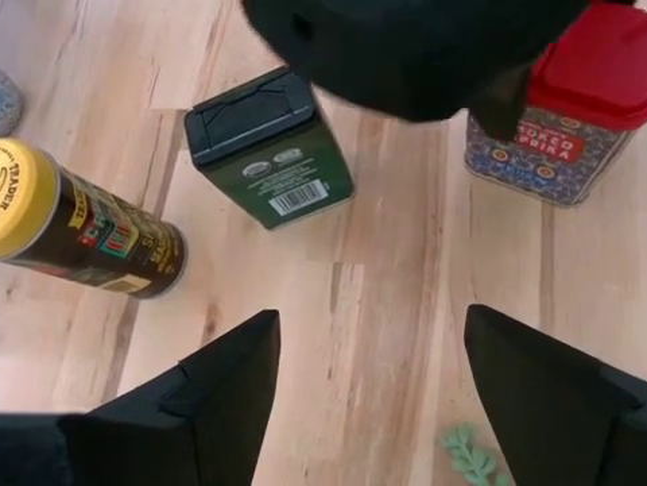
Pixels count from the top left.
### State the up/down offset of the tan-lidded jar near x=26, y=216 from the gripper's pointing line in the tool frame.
1.0 cm up

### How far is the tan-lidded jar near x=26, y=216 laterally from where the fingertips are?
12.9 cm to the left

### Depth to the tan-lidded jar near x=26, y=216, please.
16.5 cm

